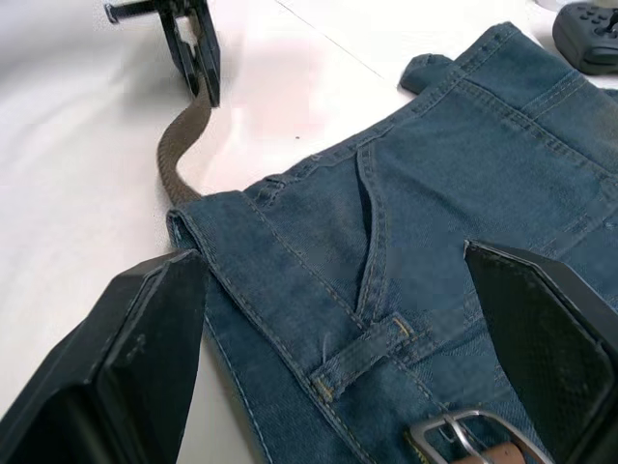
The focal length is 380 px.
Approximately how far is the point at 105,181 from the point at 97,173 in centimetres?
1.1

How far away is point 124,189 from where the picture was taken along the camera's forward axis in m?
0.232

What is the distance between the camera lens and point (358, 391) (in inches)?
6.04

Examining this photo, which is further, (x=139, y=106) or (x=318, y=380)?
(x=139, y=106)

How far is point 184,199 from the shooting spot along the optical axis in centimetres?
21.3

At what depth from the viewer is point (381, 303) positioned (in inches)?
7.04

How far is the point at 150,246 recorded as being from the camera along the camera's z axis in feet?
0.675

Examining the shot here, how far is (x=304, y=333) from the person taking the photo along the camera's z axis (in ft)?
0.543

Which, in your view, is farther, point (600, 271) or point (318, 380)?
point (600, 271)

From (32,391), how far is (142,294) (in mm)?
21

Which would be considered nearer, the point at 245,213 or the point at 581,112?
the point at 245,213

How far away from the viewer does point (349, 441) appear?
143 millimetres

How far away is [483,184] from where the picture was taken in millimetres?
237

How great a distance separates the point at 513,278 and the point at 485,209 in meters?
0.158

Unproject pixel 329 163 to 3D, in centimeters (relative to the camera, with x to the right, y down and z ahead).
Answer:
(1.3, -4.0, 24.2)

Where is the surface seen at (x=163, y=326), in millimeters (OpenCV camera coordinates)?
(-27, 18, 70)

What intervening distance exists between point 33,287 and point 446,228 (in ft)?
0.719
